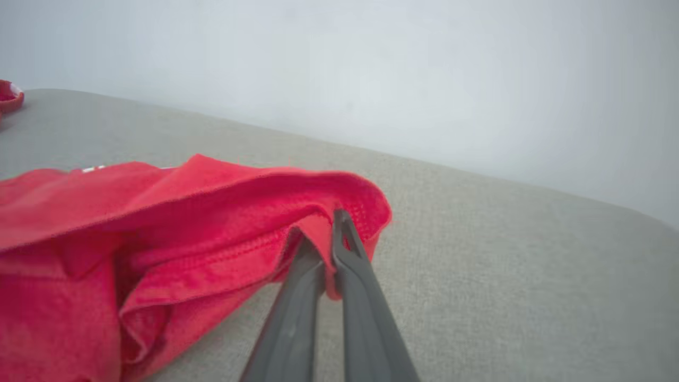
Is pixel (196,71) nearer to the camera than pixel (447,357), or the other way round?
pixel (447,357)
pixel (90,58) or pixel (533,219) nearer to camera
pixel (533,219)
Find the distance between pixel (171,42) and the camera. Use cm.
46.7 centimetres
